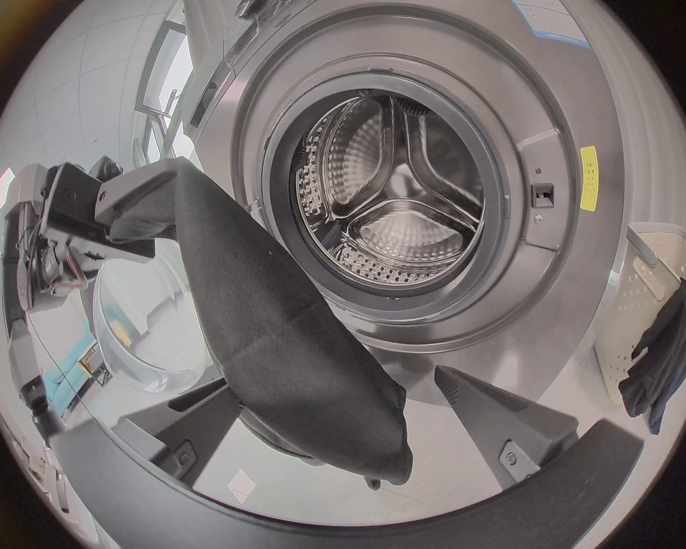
Check the photo: how much farther is the surface at <363, 332> than the surface at <485, 335>? Use a full sentence. The offset in depth of the surface at <363, 332> relative to the surface at <485, 335> is 13.3 cm.
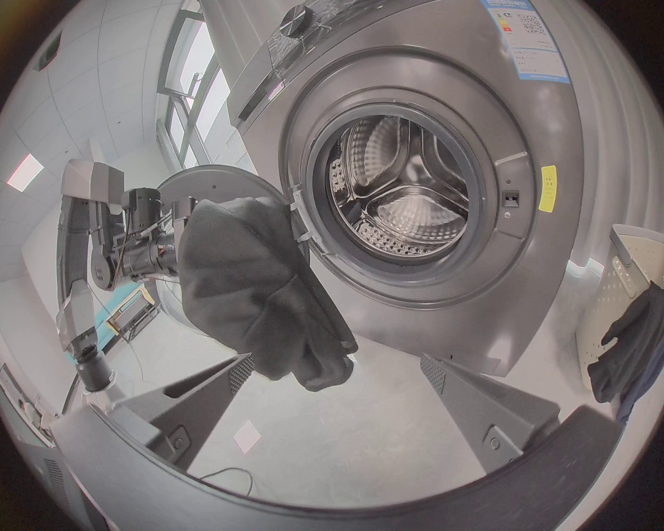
Check the photo: how much farther is the surface at <281, 395> than the surface at <322, 180>? Use a full sentence. The offset in depth of the surface at <281, 395> relative to the surface at <322, 180> is 15.1 cm.
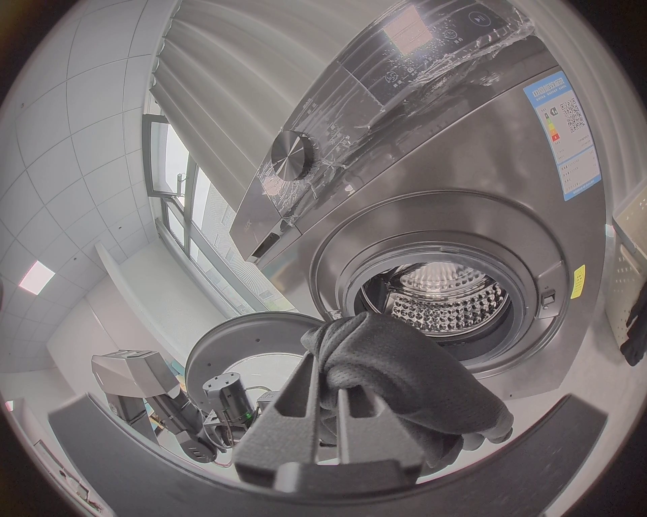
Check the photo: how much farther is the surface at <220, 269> than the surface at <458, 190>? Use a full sentence. The offset in depth of the surface at <220, 269> relative to the surface at <458, 190> is 226.7 cm.
